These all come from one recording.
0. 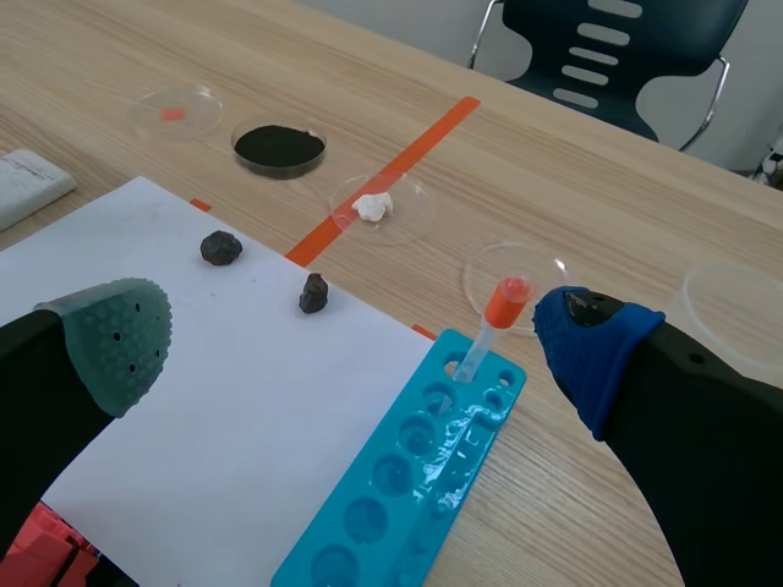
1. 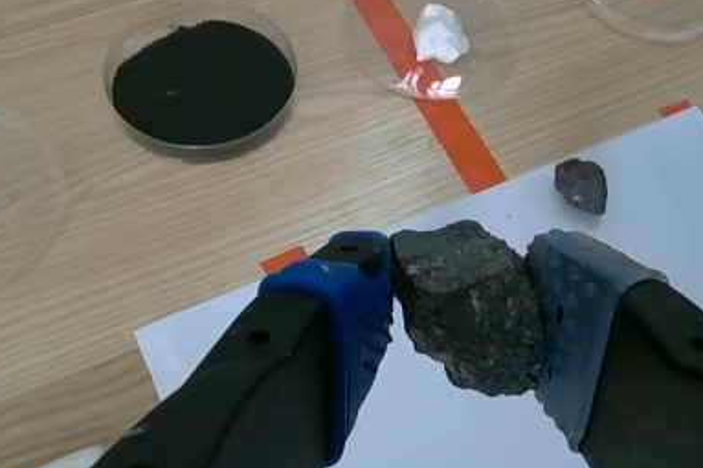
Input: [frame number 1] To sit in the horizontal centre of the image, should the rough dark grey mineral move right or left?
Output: left
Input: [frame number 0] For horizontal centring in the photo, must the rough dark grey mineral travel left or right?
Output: right
